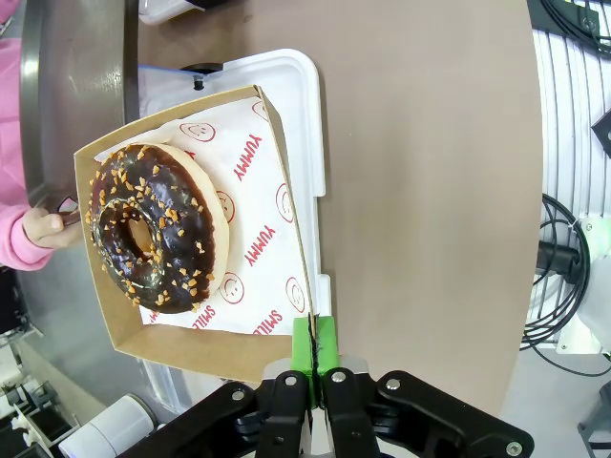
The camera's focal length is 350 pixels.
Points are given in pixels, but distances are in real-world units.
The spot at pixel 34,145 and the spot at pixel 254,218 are 16.2 in apart.
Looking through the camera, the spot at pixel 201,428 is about 3.2 in away.
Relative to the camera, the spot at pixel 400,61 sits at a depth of 13.7 in.
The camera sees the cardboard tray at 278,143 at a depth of 5.4 in.
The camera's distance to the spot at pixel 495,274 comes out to 14.3 in.
